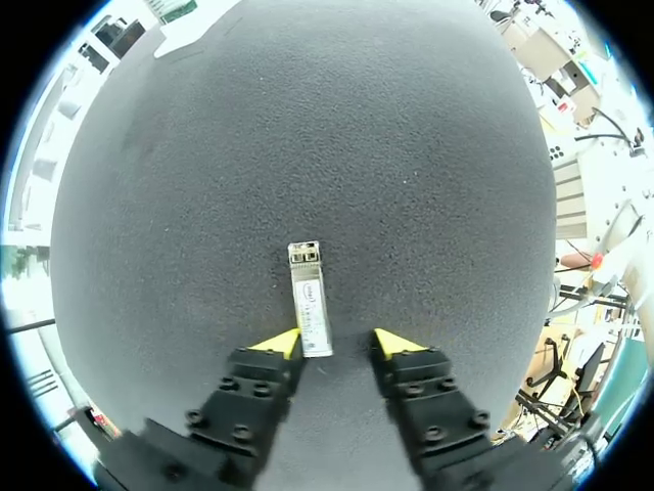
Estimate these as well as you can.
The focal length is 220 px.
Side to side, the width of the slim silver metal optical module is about 1.4 cm.
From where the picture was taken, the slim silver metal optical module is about 9.4 cm away.
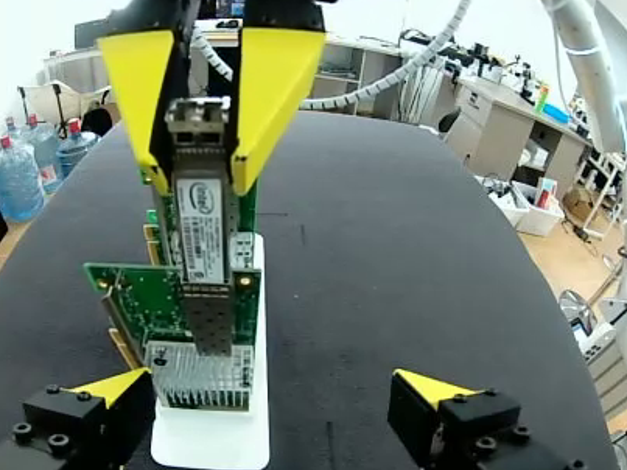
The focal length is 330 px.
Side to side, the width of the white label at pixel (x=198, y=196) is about 1.2 cm.
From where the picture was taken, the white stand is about 19.2 cm away.
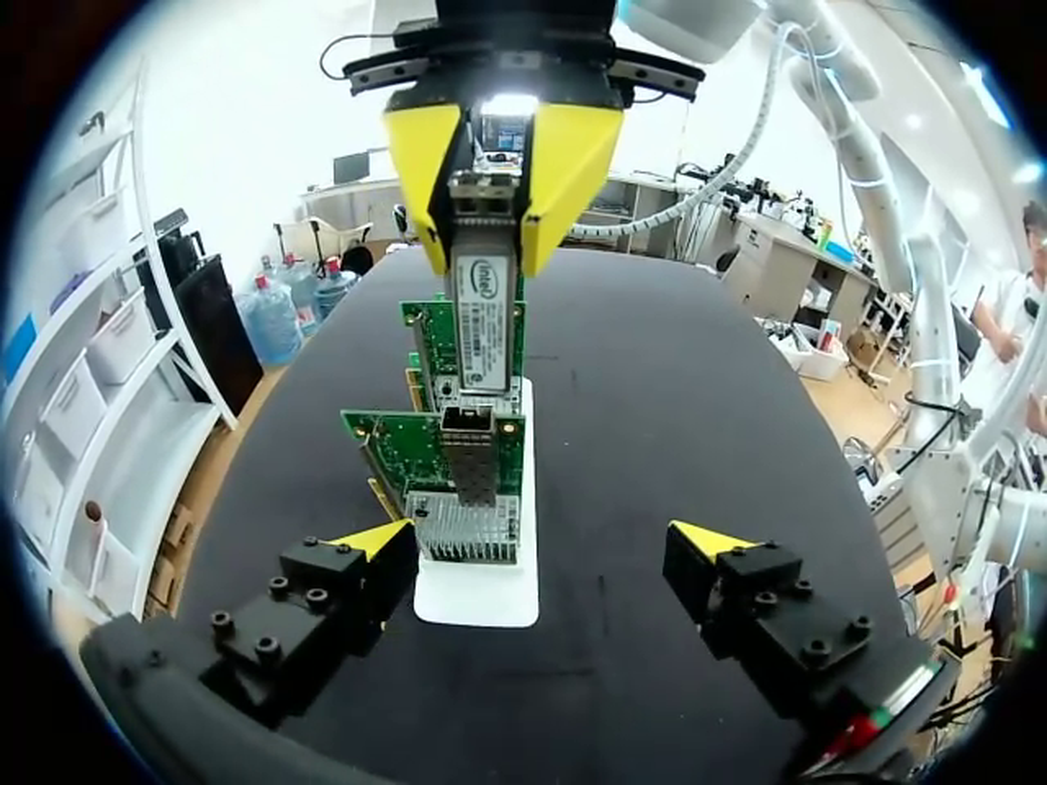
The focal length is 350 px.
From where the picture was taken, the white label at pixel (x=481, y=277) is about 8.2 cm away.
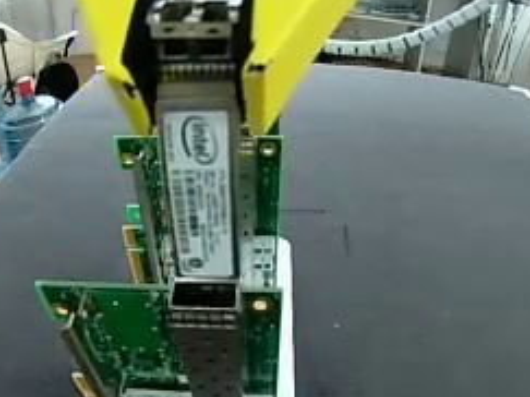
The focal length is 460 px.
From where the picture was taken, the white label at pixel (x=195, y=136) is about 8.4 cm away.
